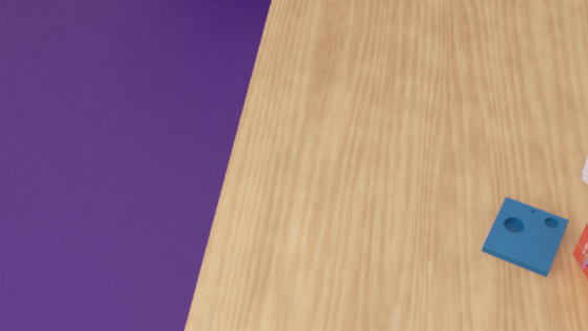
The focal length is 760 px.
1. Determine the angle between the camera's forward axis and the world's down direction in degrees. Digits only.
43
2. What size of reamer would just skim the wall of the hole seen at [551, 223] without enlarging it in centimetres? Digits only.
1.8
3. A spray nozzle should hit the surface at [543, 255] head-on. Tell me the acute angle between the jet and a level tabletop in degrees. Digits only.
90
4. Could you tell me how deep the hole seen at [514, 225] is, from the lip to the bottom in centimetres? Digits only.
1.1
